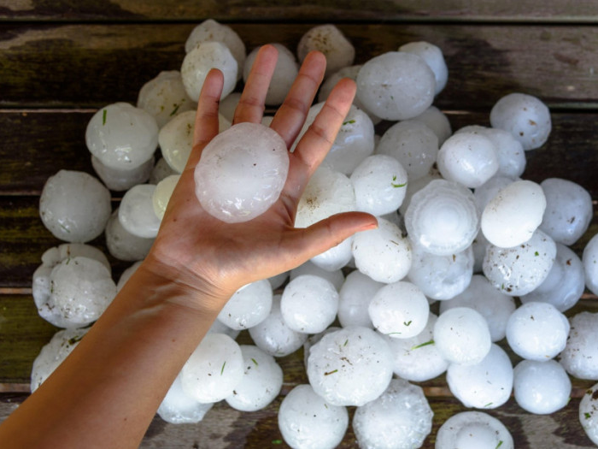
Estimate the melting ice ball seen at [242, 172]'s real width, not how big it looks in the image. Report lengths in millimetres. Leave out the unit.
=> 65
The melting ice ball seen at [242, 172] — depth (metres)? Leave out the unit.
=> 0.526
